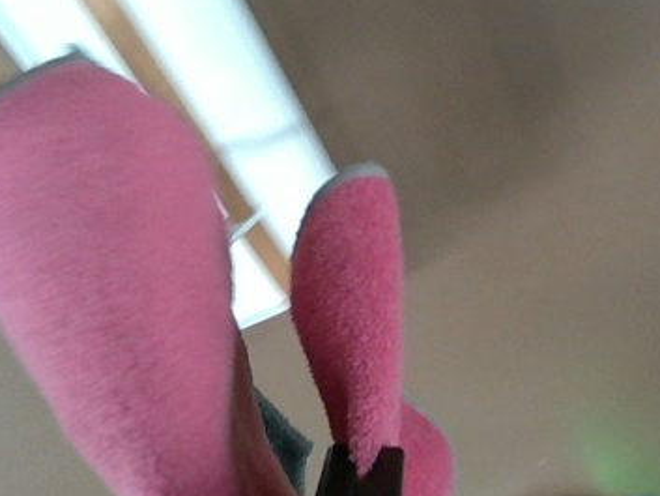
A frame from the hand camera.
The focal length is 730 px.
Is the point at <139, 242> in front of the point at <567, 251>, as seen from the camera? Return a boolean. true
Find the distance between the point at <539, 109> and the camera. approx. 0.405 m
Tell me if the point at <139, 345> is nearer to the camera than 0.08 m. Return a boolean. false
